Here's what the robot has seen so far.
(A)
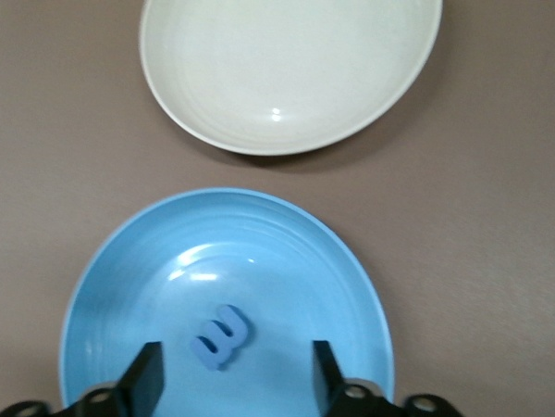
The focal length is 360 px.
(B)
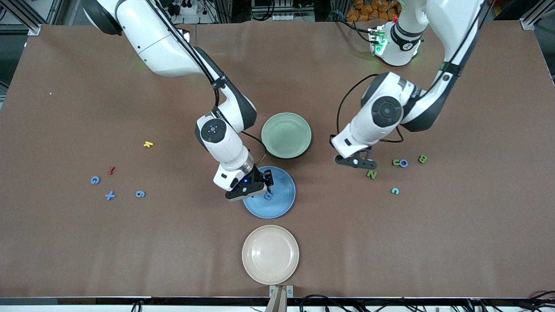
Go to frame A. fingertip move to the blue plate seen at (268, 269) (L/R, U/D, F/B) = 16 mm right, then 23 mm up, then 67 mm forward.
